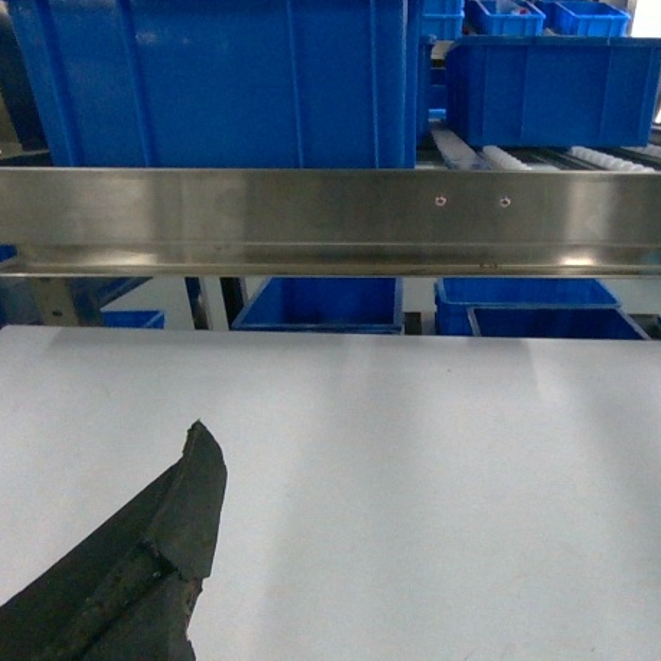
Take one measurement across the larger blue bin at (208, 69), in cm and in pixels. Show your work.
True size ≈ 31.9 cm
Edges: (26, 69), (405, 69)
Size in the image = 405 - 26 = 379 px
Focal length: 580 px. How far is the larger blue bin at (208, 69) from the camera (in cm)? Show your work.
Depth = focal length × true size / size in the image = 580 × 31.9 / 379 = 48.8 cm
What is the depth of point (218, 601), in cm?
35.4
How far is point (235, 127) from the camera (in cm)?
49.9
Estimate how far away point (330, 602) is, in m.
0.35
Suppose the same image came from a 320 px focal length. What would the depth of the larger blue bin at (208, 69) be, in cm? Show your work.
Depth = focal length × true size / size in the image = 320 × 31.9 / 379 = 26.9 cm
